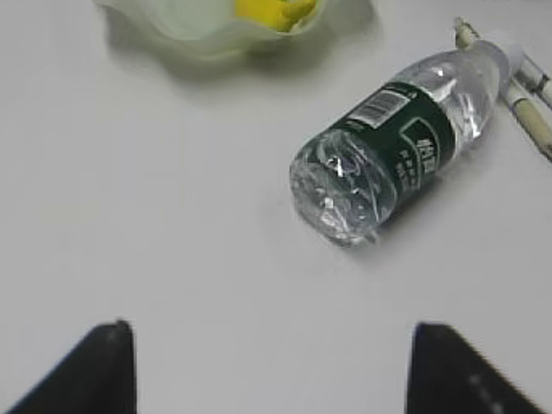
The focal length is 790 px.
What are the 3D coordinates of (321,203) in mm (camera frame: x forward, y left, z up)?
(435, -25, 2)

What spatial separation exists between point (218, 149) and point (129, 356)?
383mm

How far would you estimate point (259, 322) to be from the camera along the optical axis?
0.411 meters

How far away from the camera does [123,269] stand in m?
0.433

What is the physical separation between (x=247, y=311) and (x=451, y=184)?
5.82 inches

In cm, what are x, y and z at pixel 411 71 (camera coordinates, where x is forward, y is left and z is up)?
(46.0, -7.9, 7.9)

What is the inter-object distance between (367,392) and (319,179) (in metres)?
0.111

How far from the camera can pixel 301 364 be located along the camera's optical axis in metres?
0.396

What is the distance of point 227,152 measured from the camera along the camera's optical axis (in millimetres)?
490

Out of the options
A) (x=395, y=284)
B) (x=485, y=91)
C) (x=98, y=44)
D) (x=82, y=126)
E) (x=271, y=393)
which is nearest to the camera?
(x=271, y=393)

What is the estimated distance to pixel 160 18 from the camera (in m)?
0.578

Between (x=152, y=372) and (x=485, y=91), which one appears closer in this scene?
(x=152, y=372)

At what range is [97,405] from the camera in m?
0.096

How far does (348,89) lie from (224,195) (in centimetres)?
12.2

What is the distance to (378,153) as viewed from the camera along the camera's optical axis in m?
0.410

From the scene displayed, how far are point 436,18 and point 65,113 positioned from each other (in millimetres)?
274

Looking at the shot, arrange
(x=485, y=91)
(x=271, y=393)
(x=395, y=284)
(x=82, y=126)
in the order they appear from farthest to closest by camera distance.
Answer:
(x=82, y=126), (x=485, y=91), (x=395, y=284), (x=271, y=393)

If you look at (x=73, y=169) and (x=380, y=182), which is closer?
(x=380, y=182)

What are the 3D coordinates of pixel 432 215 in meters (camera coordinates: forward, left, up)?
(0.457, -0.089, -0.004)

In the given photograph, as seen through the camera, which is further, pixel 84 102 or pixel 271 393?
pixel 84 102

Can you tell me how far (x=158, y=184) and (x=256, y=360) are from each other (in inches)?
5.19

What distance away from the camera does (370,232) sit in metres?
0.448

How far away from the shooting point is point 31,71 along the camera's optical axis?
1.780 feet
